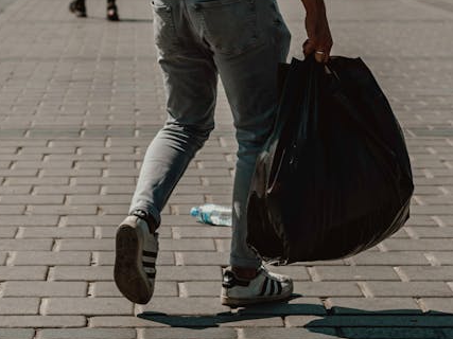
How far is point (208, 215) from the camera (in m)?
6.188
